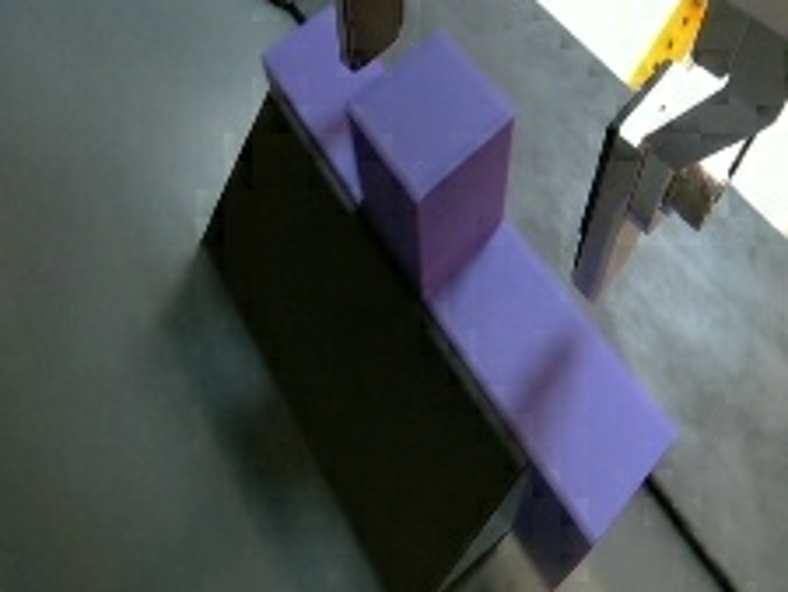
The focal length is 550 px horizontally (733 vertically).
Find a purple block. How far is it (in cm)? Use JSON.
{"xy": [432, 134], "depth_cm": 13.0}
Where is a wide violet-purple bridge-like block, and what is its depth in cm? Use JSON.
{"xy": [429, 162], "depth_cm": 12.7}
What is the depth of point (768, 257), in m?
0.40
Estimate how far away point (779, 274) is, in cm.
39.4
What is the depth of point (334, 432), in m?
0.16
